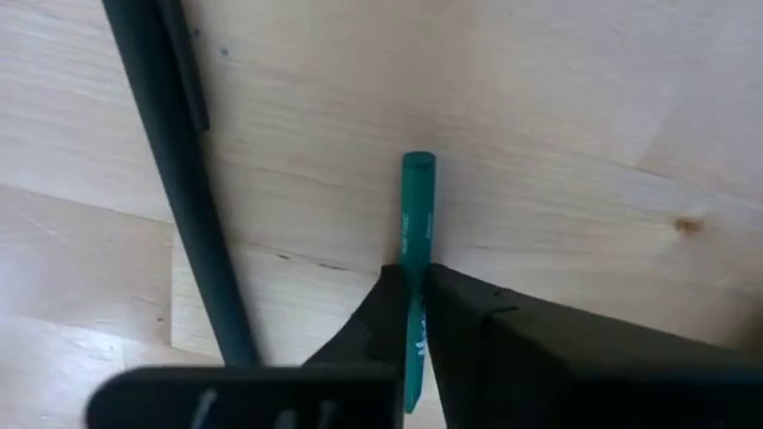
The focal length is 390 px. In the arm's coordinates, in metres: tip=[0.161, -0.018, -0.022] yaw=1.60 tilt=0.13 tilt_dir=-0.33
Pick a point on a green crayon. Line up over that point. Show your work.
Green crayon: at (416, 204)
Spot straight below the gripper: (419, 277)
Offset right in the picture ≈ -0.002 m
Offset up in the picture ≈ 0.026 m
Picture right, in the arm's axes = (cos(yaw), sin(yaw)) = (cos(1.60), sin(1.60)) = (-0.029, 1.000)
Picture up, in the arm's axes = (-sin(yaw), cos(yaw)) = (-1.000, -0.029)
Move = offset right * picture right + offset up * picture up = -0.002 * (-0.029, 1.000) + 0.026 * (-1.000, -0.029) = (-0.026, -0.003) m
New position = tip + move = (0.161, -0.018) + (-0.026, -0.003) = (0.135, -0.021) m
Distance to move = sqrt((-0.026)^2 + (-0.003)^2) = 0.026 m
Lined up before moving (within 0.02 m)? 0.026 >= 0.02, so no
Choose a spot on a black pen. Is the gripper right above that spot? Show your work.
Black pen: at (179, 179)
Spot straight below the gripper: (419, 277)
Offset right in the picture ≈ -0.058 m
Offset up in the picture ≈ 0.032 m
Picture right, in the arm's axes = (cos(yaw), sin(yaw)) = (cos(1.60), sin(1.60)) = (-0.029, 1.000)
Picture up, in the arm's axes = (-sin(yaw), cos(yaw)) = (-1.000, -0.029)
Move = offset right * picture right + offset up * picture up = -0.058 * (-0.029, 1.000) + 0.032 * (-1.000, -0.029) = (-0.030, -0.059) m
New position = tip + move = (0.161, -0.018) + (-0.030, -0.059) = (0.131, -0.077) m
Distance to move = sqrt((-0.030)^2 + (-0.059)^2) = 0.066 m
Lined up (within 0.02 m)? 0.066 >= 0.02, so no
